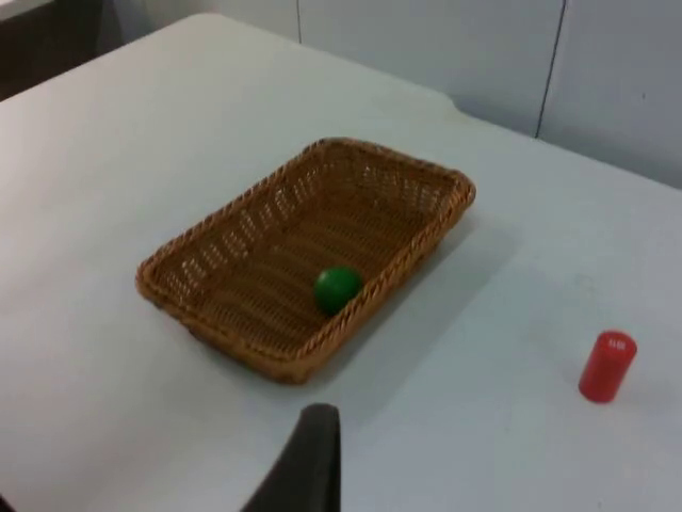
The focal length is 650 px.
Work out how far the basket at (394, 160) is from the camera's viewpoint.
Roughly 68.4 cm from the viewpoint.

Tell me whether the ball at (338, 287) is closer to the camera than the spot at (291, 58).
yep

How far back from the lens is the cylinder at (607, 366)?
It's 49.6 cm away.

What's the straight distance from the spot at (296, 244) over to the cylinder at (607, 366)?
I'd say 31.8 cm.

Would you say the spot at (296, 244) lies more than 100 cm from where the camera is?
nope

